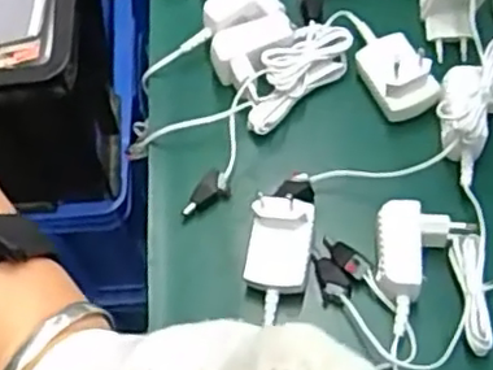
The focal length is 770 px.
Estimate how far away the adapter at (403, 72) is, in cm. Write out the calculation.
Edge pixels: (373, 36), (421, 115)
Actual size ≈ 6.6 cm
Size in pixels = √((421 - 373)² + (115 - 36)²) = 92 px
Depth = focal length · actual size / size in pixels = 770 · 6.6 / 92 = 55.2 cm
